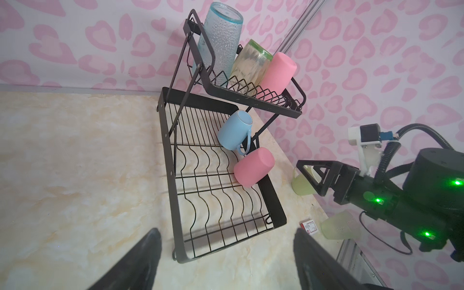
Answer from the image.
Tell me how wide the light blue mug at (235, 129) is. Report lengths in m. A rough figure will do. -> 0.09 m.
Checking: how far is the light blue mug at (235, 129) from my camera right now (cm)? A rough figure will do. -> 48 cm.
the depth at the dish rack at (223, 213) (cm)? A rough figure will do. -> 40 cm.
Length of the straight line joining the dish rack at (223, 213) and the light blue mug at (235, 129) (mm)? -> 217 mm.
